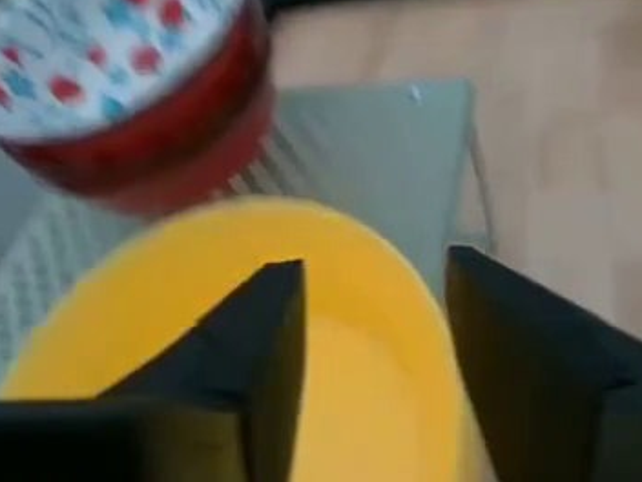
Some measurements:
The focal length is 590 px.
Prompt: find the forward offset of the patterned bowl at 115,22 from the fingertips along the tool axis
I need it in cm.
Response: The patterned bowl at 115,22: 17.4 cm.

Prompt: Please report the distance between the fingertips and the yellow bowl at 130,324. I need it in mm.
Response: Distance is 98 mm.

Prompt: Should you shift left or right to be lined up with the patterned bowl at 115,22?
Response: From what I can see, left.

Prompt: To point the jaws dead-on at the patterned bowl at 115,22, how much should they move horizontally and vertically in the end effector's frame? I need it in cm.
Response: Shift 10.0 cm left and 2.5 cm up.

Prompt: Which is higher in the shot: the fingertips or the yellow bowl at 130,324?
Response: In the shot, the fingertips appear higher than the yellow bowl at 130,324.

